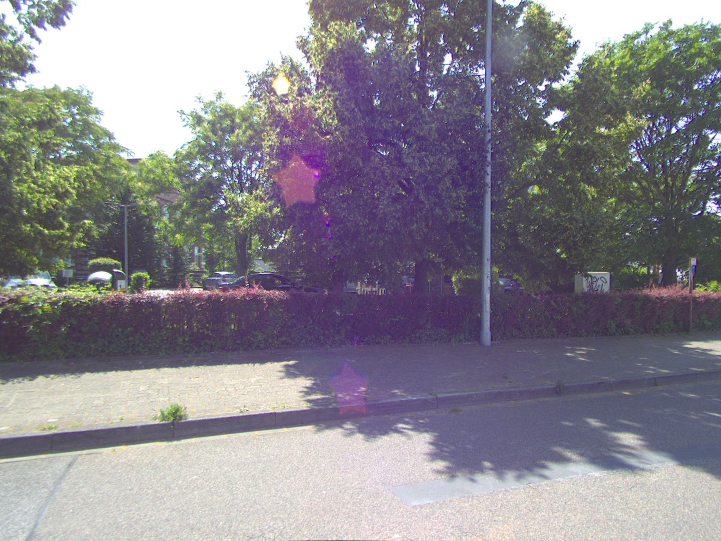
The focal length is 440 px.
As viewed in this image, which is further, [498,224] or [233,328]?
[498,224]

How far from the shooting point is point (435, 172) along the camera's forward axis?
8739 millimetres

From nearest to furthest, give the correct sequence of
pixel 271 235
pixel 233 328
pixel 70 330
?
1. pixel 70 330
2. pixel 233 328
3. pixel 271 235

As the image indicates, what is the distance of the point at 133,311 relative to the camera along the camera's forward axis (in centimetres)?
680

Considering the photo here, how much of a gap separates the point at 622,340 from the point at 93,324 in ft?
35.8

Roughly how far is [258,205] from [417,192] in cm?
437

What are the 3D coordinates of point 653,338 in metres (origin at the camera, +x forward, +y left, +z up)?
(10.97, -7.00, -1.57)

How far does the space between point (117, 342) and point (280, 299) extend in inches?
105

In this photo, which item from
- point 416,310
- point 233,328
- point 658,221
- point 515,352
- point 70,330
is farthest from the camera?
point 658,221

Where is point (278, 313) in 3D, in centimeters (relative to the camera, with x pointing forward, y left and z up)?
(780, 146, -74)

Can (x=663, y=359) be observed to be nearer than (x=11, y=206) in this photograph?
No

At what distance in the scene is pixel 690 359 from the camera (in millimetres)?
8545

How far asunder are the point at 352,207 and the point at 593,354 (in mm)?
5286

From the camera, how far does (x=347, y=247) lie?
9037mm

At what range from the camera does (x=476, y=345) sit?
9001 millimetres

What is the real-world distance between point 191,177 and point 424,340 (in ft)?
58.1

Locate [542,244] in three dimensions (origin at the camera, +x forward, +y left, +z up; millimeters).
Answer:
(11035, -4428, 614)

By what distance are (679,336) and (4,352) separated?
561 inches

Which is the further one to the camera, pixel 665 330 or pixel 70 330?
pixel 665 330

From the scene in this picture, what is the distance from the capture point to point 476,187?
378 inches

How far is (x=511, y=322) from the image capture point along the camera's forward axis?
10060mm

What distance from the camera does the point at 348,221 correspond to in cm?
830

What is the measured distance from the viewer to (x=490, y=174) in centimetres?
1086
